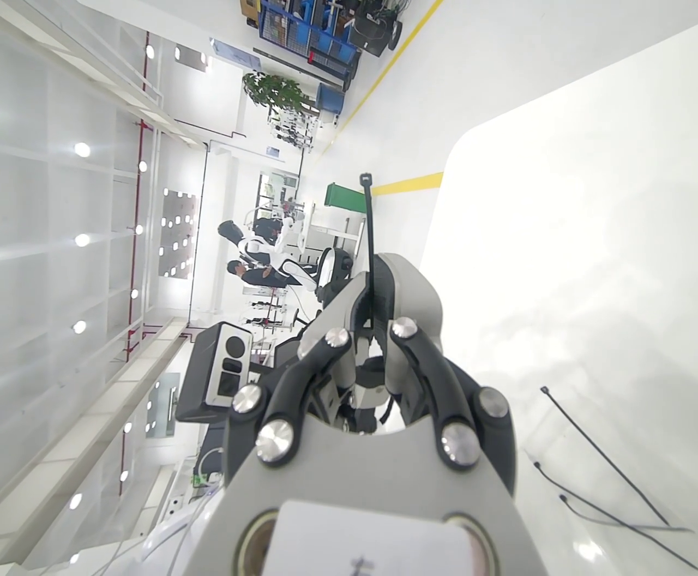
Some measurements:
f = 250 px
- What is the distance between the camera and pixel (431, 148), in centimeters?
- 174.7 centimeters
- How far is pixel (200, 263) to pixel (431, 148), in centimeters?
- 600.3 centimeters
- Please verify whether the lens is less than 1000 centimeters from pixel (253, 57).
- Yep
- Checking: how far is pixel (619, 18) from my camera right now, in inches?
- 32.2 inches
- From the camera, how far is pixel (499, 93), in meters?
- 1.262 meters
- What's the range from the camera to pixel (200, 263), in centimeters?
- 571.4 centimeters
